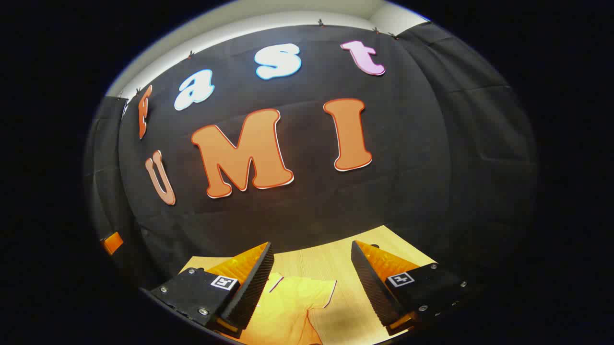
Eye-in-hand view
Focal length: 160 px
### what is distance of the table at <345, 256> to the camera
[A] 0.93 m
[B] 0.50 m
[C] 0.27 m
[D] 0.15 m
B

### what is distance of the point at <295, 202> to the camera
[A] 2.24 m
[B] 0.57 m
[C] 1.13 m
B

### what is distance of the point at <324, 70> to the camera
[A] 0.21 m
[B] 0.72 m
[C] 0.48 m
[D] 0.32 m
C

